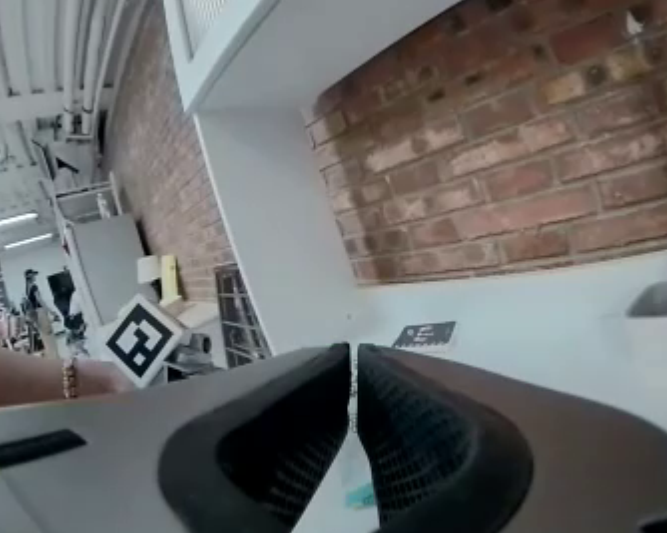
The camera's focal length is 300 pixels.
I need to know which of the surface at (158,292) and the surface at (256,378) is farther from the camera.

the surface at (158,292)

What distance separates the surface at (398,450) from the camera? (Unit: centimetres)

8.8 cm

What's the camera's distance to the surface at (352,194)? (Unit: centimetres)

68.8 cm

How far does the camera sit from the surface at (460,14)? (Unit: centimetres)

36.8 cm

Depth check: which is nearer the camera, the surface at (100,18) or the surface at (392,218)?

the surface at (392,218)

